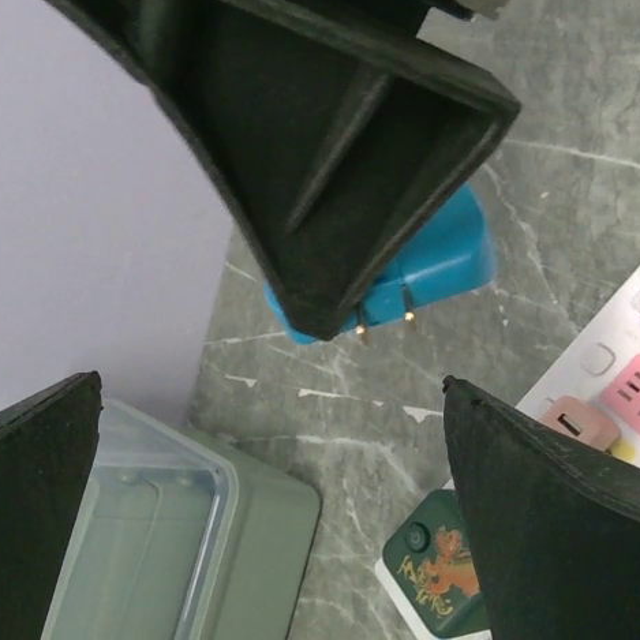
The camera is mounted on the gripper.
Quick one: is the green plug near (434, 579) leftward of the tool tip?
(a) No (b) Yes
a
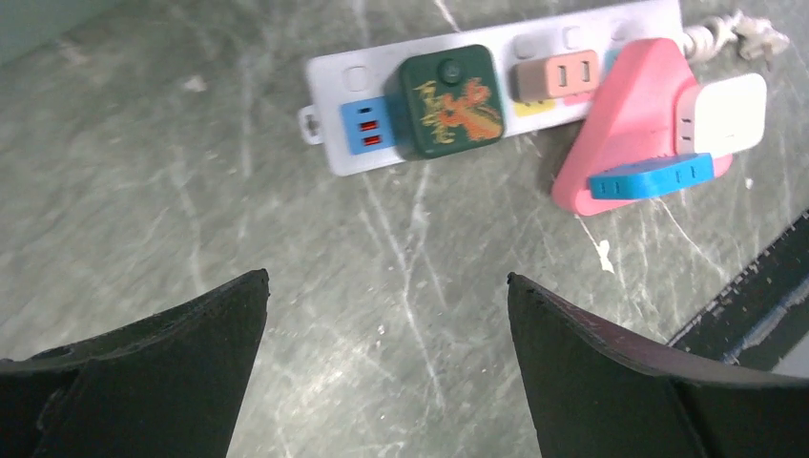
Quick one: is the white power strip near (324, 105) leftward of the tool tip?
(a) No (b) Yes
b
